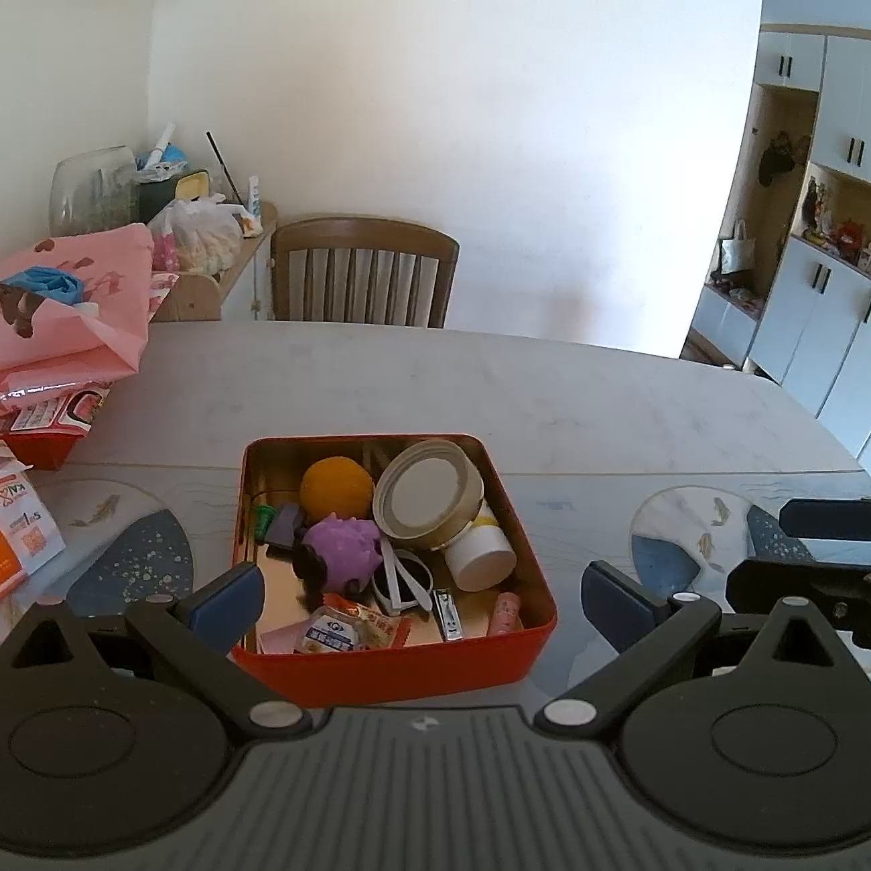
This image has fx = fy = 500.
Suppose the frame were flipped horizontally; would the purple spiky toy then be leftward of the white jar? no
After the white jar and the orange ball trade places, the white jar ends up on which side of where it started in the image, left or right? left
